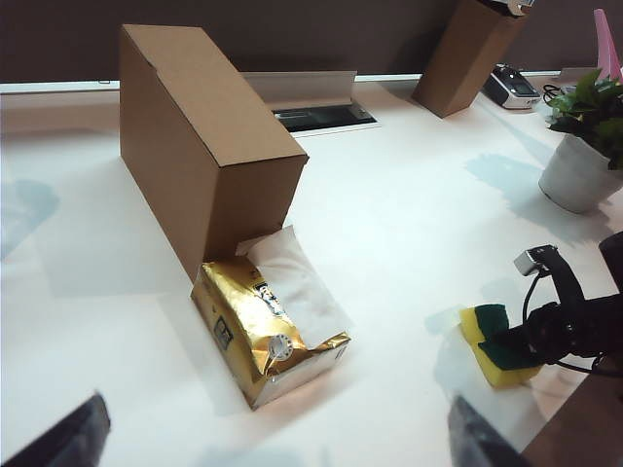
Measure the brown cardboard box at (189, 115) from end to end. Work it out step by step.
True size ≈ 25.4 cm
Endpoints: (137, 25), (258, 234)
Size in pixels = √((258 - 137)² + (234 - 25)²) = 241 px
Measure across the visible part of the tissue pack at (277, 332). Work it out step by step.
True size ≈ 13.8 cm
Endpoints: (238, 257), (304, 381)
Size in pixels = √((304 - 238)² + (381 - 257)²) = 140 px
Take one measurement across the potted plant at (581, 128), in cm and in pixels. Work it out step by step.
True size ≈ 26.2 cm
Endpoints: (581, 80), (581, 212)
Size in pixels = 212 - 80 = 132 px
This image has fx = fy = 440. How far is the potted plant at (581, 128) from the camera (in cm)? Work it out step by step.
Distance from the camera = focal length · true size / size in pixels = 440 · 26.2 / 132 = 87.3 cm
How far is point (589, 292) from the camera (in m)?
0.728
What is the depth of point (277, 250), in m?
0.462
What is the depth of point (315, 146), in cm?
75.7
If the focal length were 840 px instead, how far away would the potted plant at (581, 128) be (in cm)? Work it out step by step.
Distance from the camera = focal length · true size / size in pixels = 840 · 26.2 / 132 = 166.7 cm
